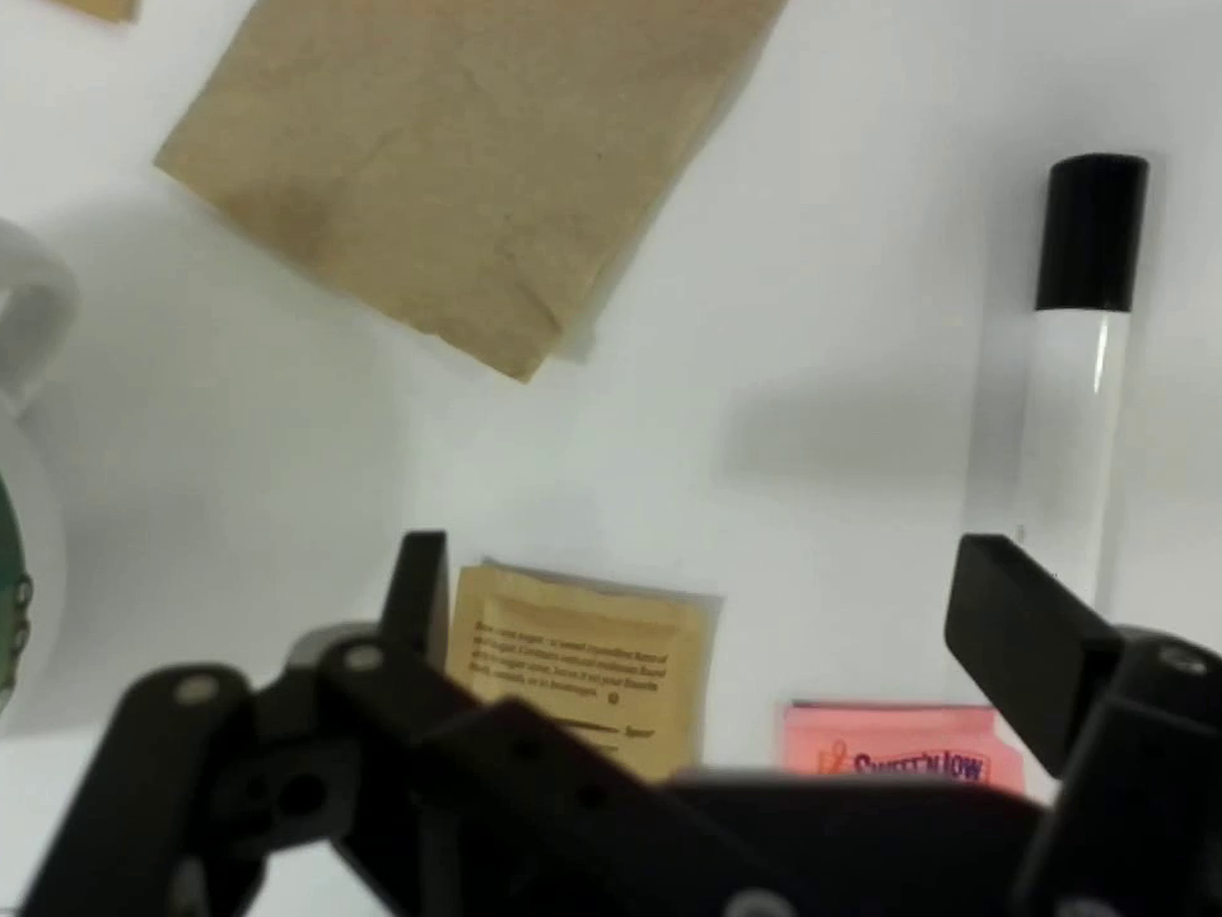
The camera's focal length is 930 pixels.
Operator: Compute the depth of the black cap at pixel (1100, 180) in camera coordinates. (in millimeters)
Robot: 220 millimeters
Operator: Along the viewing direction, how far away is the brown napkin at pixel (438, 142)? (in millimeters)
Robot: 225 millimeters
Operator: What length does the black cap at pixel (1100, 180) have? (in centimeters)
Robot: 3.6 centimeters
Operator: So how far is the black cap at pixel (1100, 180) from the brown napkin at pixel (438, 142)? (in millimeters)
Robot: 156 millimeters
